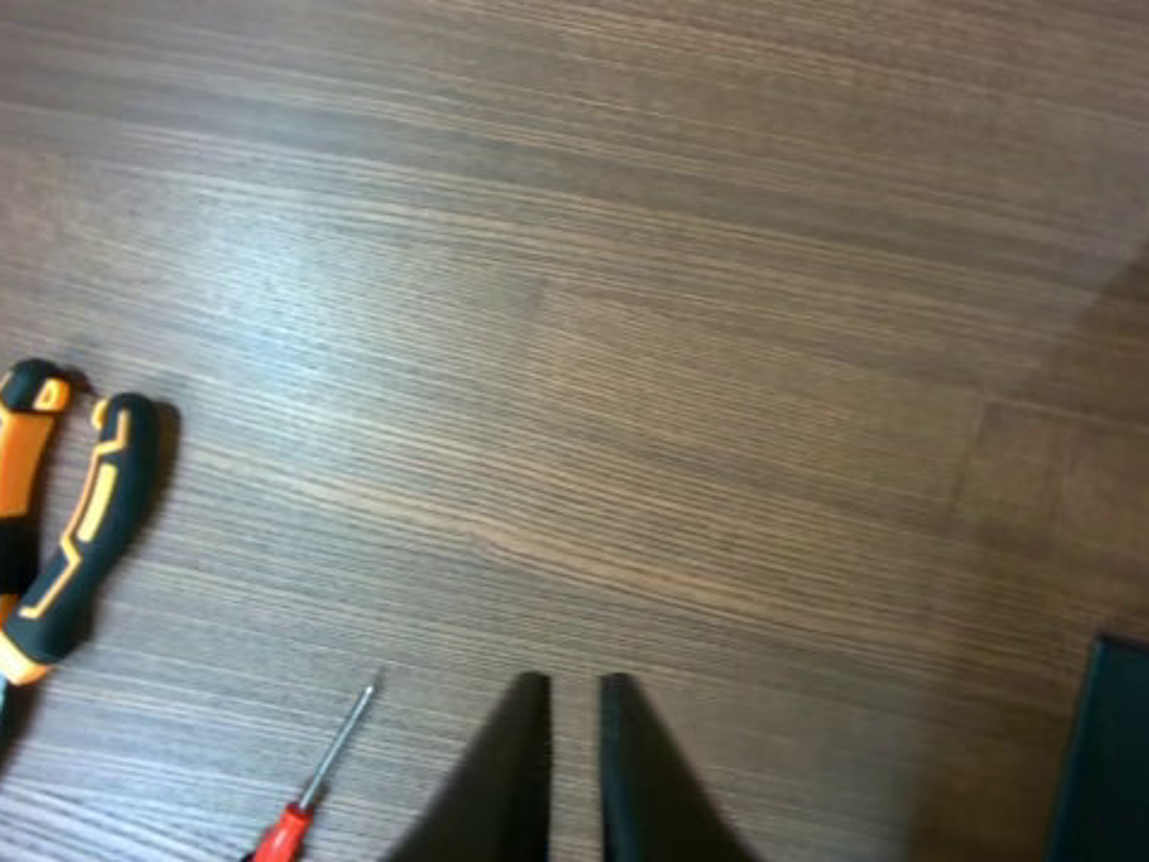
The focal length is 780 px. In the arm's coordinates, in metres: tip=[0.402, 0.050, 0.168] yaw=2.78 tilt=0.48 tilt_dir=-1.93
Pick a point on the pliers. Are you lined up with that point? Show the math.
Pliers: pixel (15, 611)
Going straight down, the gripper lands at: (578, 540)
Gap right in the image ≈ -0.186 m
Gap up in the image ≈ -0.025 m
Image right, in the arm's axes = (cos(yaw), sin(yaw)) = (cos(2.78), sin(2.78)) = (-0.935, 0.354)
Image up, in the arm's axes = (-sin(yaw), cos(yaw)) = (-0.354, -0.935)
Move = gap right · image right + gap up · image up = -0.186 · (-0.935, 0.354) + (-0.025) · (-0.354, -0.935) = (0.183, -0.042) m
Target = tip + move = (0.402, 0.050) + (0.183, -0.042) = (0.585, 0.008) m
Distance to move = √(0.183² + (-0.042)²) = 0.188 m
Lined up (within 0.02 m)? 0.188 ≥ 0.02, so no
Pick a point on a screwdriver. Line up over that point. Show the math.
Screwdriver: pixel (302, 812)
Going straight down, the gripper lands at: (578, 540)
Gap right in the image ≈ -0.095 m
Gap up in the image ≈ -0.097 m
Image right, in the arm's axes = (cos(yaw), sin(yaw)) = (cos(2.78), sin(2.78)) = (-0.935, 0.354)
Image up, in the arm's axes = (-sin(yaw), cos(yaw)) = (-0.354, -0.935)
Move = gap right · image right + gap up · image up = -0.095 · (-0.935, 0.354) + (-0.097) · (-0.354, -0.935) = (0.123, 0.057) m
Target = tip + move = (0.402, 0.050) + (0.123, 0.057) = (0.525, 0.107) m
Distance to move = √(0.123² + 0.057²) = 0.136 m
Already lined up (within 0.02 m)? 0.136 ≥ 0.02, so no
